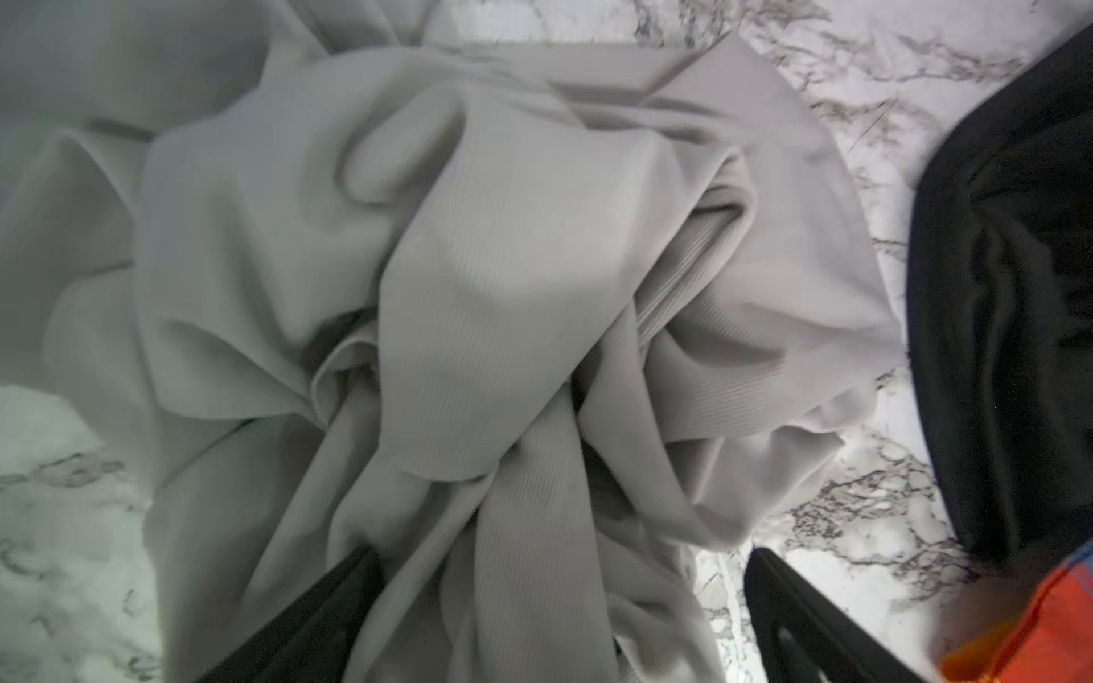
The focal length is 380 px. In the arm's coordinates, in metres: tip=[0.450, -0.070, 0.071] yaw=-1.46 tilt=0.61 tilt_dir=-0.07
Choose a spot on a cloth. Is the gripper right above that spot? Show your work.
Cloth: at (999, 266)
Spot straight below the gripper: (537, 504)
Error right in the picture ≈ 0.200 m
Error up in the picture ≈ 0.094 m
Picture right, in the arm's axes = (cos(yaw), sin(yaw)) = (cos(-1.46), sin(-1.46)) = (0.111, -0.994)
Picture up, in the arm's axes = (-sin(yaw), cos(yaw)) = (0.994, 0.111)
Move = error right × picture right + error up × picture up = 0.200 × (0.111, -0.994) + 0.094 × (0.994, 0.111) = (0.116, -0.188) m
Goal = tip + move = (0.450, -0.070) + (0.116, -0.188) = (0.566, -0.258) m
Distance to move = √(0.116² + (-0.188)²) = 0.221 m
Lined up (within 0.02 m)? 0.221 ≥ 0.02, so no
